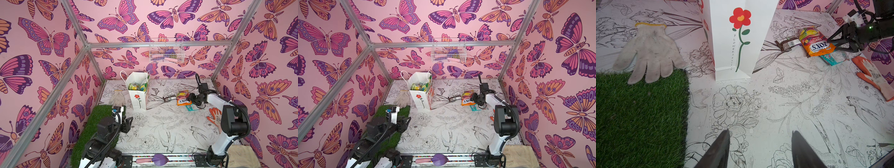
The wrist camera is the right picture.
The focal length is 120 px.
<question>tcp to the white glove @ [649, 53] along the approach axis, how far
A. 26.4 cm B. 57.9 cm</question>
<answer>A</answer>
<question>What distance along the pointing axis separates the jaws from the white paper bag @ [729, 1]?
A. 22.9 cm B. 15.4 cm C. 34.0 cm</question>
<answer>B</answer>
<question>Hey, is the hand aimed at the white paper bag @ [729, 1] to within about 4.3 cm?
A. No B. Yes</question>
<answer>A</answer>
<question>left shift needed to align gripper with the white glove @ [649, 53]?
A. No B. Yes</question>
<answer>B</answer>
